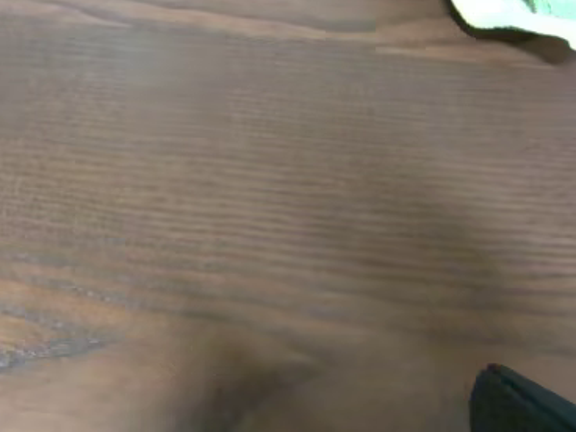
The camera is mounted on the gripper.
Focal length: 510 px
Query: What depth would a depth sensor at the camera report for the spot at (x=136, y=318)? Reply in plain English.
Result: The camera's distance to the spot at (x=136, y=318) comes out to 19.3 centimetres.
Query: How much is the distance from the spot at (x=287, y=360) to the spot at (x=61, y=327)? Reply in plain English.
Result: The spot at (x=287, y=360) and the spot at (x=61, y=327) sit about 8.7 centimetres from each other.
Query: Measure how much further back the spot at (x=54, y=46) is relative to the spot at (x=61, y=327). Reply in plain English.
Result: The spot at (x=54, y=46) is farther from the camera than the spot at (x=61, y=327) by 7.7 centimetres.
Query: What distance separates the spot at (x=259, y=343) from the camera? Reply in plain English.
Result: The photo places the spot at (x=259, y=343) at a depth of 19.5 centimetres.
Query: Tell me the distance from the viewpoint to the spot at (x=417, y=2). Reply in plain English.
Result: As far as I can tell, the spot at (x=417, y=2) is 31.8 centimetres from the camera.
